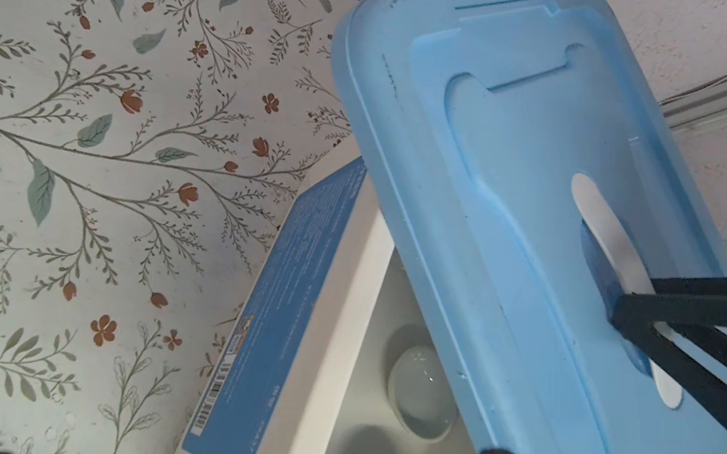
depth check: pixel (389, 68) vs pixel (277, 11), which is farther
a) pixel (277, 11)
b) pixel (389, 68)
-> a
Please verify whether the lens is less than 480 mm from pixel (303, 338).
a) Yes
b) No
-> a
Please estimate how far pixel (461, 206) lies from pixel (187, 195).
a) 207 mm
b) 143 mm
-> a
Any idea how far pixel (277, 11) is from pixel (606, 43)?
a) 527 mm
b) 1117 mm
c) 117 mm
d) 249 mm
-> d
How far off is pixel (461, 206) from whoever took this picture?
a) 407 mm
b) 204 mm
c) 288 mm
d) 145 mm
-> b
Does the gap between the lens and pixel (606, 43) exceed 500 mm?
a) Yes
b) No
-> b
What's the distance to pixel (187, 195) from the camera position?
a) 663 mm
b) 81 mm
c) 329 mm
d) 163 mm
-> c
